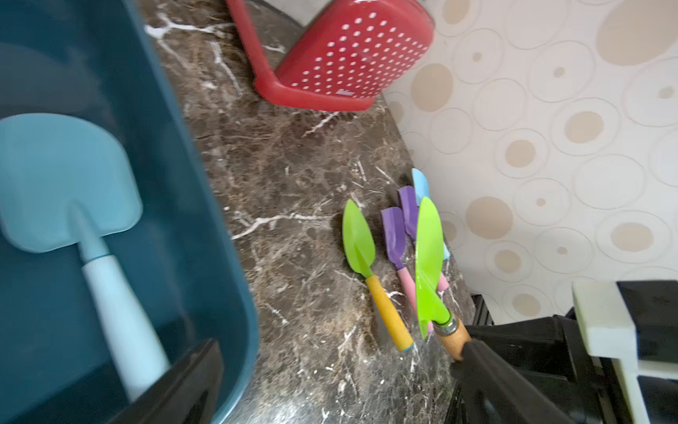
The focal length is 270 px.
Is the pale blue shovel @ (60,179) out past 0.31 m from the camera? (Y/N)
N.

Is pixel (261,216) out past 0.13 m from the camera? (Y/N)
Y.

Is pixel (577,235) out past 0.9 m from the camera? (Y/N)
N.

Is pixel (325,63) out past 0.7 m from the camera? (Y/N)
N.

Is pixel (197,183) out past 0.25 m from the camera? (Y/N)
N.

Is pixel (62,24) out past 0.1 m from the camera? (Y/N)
Y.

